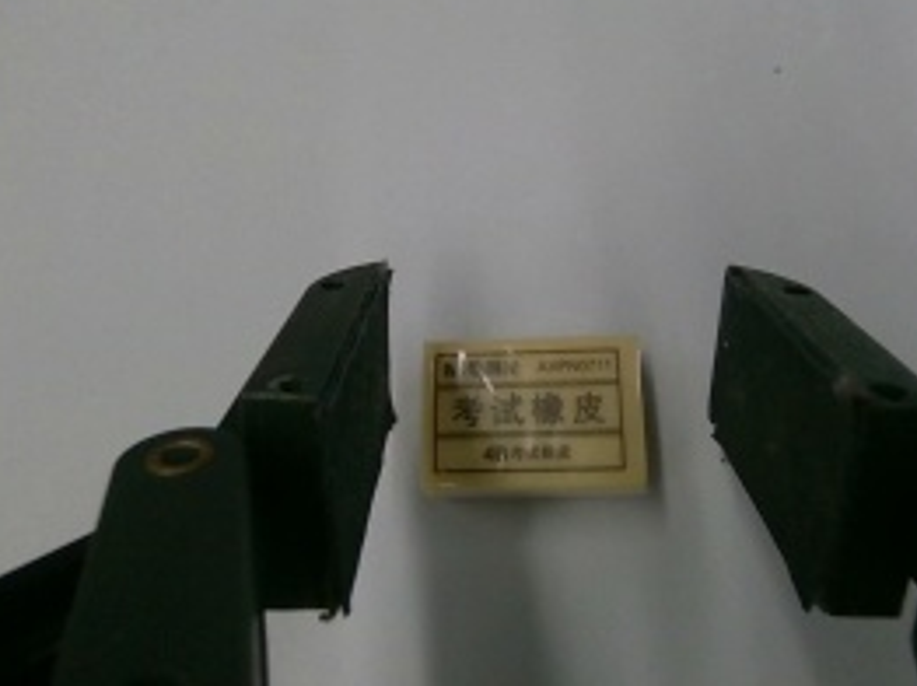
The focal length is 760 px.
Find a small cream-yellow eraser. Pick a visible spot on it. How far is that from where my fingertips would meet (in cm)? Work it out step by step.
Where the fingertips would meet: pixel (538, 310), depth: about 11.2 cm
Small cream-yellow eraser: pixel (537, 418), depth: about 11.0 cm
Forward = object depth - fingertip depth = 11.0 - 11.2 = -0.2 cm
Right of the fingertips: about 0.0 cm
Down from the fingertips: about 1.6 cm
Total distance = sqrt(forward^2 + right^2 + down^2) = sqrt((-0.2)^2 + 0.0^2 + 1.6^2) = 1.6 cm
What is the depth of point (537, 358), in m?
0.113
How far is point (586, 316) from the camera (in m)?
0.128
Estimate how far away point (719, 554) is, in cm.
11.3
